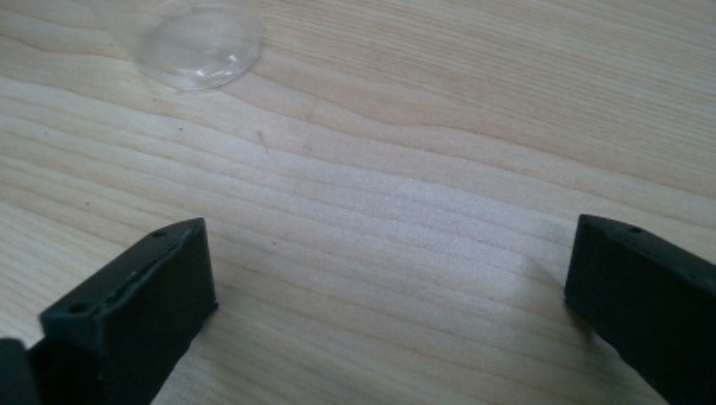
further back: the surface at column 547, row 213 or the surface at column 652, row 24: The surface at column 652, row 24.
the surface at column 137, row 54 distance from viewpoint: 0.13 metres.
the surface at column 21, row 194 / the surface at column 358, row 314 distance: 0.11 metres.
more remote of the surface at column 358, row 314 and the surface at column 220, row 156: The surface at column 220, row 156.
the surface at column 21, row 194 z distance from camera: 0.11 metres.
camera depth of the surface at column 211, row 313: 0.09 metres.
